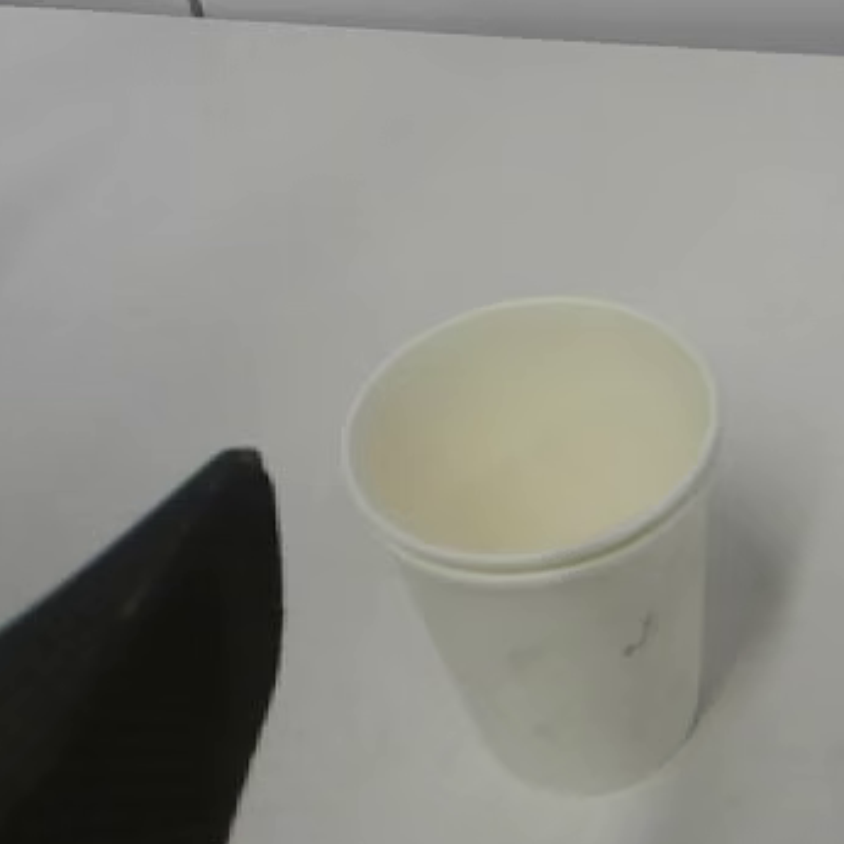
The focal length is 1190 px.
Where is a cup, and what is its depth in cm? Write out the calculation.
Pixel: (528, 450)
Edges: (507, 767), (539, 298)
Span in pixels = √((539 − 507)² + (767 − 298)²) = 470 px
Actual span ≈ 10.4 cm
Depth = focal length × actual span ÷ span in pixels = 1190 × 10.4 ÷ 470 = 26.3 cm
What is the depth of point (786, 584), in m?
0.30
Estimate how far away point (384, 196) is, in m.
0.48
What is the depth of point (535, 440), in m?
0.27
